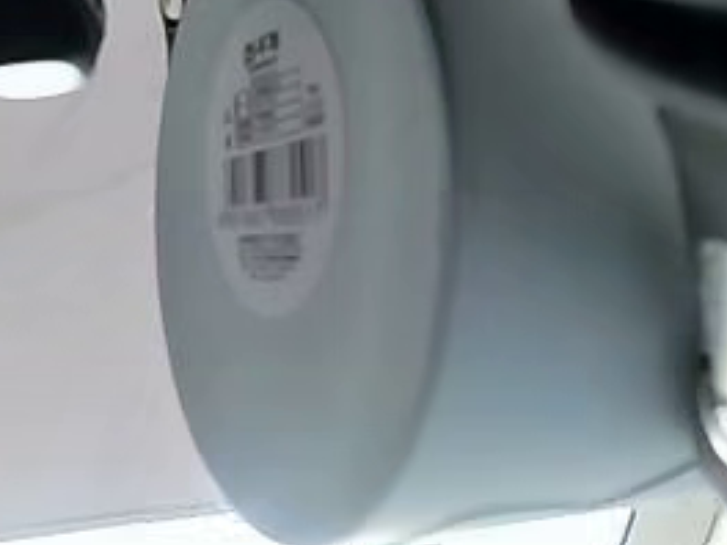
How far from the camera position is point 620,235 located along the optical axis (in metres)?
0.086

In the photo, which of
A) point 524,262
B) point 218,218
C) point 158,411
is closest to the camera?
point 524,262

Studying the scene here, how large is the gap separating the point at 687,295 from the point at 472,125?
1.23 inches

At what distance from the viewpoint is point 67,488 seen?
2.952 feet

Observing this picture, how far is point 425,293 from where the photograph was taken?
0.082 meters

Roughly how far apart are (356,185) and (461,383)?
0.89 inches

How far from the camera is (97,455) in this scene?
0.907m

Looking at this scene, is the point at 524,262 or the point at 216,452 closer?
the point at 524,262

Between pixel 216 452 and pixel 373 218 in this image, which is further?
pixel 216 452

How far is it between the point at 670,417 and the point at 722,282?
0.061ft

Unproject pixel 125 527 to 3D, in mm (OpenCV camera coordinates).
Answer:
(-265, 278, 962)

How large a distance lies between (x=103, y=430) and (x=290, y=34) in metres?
0.868

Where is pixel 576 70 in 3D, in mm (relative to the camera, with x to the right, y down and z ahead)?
(21, -20, 82)

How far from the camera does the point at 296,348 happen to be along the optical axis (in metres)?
0.099

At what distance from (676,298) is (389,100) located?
0.037 meters

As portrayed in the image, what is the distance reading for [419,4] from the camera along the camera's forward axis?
79 mm

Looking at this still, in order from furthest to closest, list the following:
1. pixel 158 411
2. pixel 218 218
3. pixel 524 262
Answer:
1. pixel 158 411
2. pixel 218 218
3. pixel 524 262

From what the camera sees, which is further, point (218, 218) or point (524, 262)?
point (218, 218)

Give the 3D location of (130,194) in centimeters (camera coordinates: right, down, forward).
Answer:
(-23.0, -7.9, 82.2)

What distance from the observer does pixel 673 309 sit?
90mm

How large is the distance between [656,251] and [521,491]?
1.12 inches

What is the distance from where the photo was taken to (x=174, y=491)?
3.220 ft

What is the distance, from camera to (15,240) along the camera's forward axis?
0.775m
